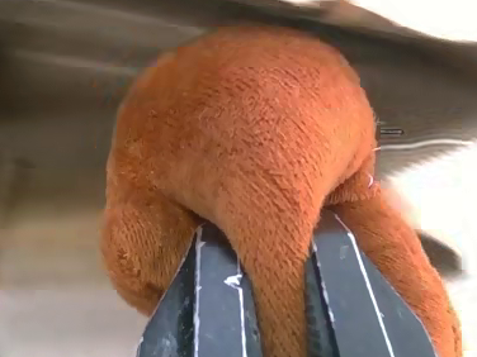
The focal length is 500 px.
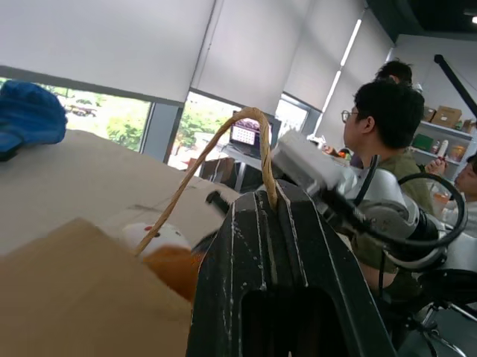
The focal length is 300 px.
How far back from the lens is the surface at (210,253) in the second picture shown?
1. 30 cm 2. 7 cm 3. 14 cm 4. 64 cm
2
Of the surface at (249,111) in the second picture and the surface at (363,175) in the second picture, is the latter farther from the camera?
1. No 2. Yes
2
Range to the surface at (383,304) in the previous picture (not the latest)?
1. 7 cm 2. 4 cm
1
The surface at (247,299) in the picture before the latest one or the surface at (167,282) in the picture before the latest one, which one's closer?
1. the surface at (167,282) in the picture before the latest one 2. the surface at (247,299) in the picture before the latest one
2
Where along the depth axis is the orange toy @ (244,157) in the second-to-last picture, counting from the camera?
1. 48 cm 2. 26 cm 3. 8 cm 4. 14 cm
3
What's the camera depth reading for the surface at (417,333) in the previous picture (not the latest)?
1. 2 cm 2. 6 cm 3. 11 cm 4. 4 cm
2
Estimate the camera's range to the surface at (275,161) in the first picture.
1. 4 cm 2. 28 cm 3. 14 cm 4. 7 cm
4
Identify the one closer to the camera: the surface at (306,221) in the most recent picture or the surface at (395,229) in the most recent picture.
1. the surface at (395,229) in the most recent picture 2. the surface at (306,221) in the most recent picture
2
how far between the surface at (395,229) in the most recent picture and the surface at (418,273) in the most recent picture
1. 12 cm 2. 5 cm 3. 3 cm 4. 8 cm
4
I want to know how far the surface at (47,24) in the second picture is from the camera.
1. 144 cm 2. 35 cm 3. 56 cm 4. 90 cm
4
